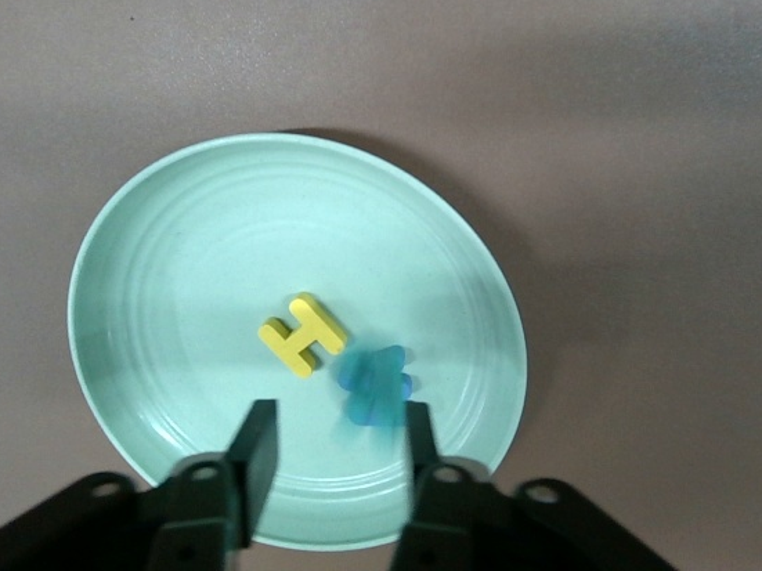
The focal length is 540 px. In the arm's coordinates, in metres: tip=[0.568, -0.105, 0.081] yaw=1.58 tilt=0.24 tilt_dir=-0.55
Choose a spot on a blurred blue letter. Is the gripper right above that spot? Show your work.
Blurred blue letter: pixel (378, 383)
Where the gripper would land: (373, 331)
Offset right in the picture: about 0.003 m
Offset up in the picture: about -0.023 m
Picture right, in the arm's axes = (cos(yaw), sin(yaw)) = (cos(1.58), sin(1.58)) = (-0.009, 1.000)
Picture up, in the arm's axes = (-sin(yaw), cos(yaw)) = (-1.000, -0.009)
Move = offset right * picture right + offset up * picture up = 0.003 * (-0.009, 1.000) + (-0.023) * (-1.000, -0.009) = (0.023, 0.003) m
Goal = tip + move = (0.568, -0.105) + (0.023, 0.003) = (0.591, -0.102) m
Length of the move = sqrt(0.023^2 + 0.003^2) = 0.023 m
Lined up (within 0.02 m)? 0.023 >= 0.02, so no
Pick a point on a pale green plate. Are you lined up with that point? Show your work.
Pale green plate: pixel (148, 266)
Where the gripper would land: (373, 331)
Offset right in the picture: about -0.103 m
Offset up in the picture: about 0.029 m
Picture right, in the arm's axes = (cos(yaw), sin(yaw)) = (cos(1.58), sin(1.58)) = (-0.009, 1.000)
Picture up, in the arm's axes = (-sin(yaw), cos(yaw)) = (-1.000, -0.009)
Move = offset right * picture right + offset up * picture up = -0.103 * (-0.009, 1.000) + 0.029 * (-1.000, -0.009) = (-0.028, -0.103) m
Goal = tip + move = (0.568, -0.105) + (-0.028, -0.103) = (0.540, -0.208) m
Length of the move = sqrt((-0.028)^2 + (-0.103)^2) = 0.107 m
Lined up (within 0.02 m)? 0.107 >= 0.02, so no
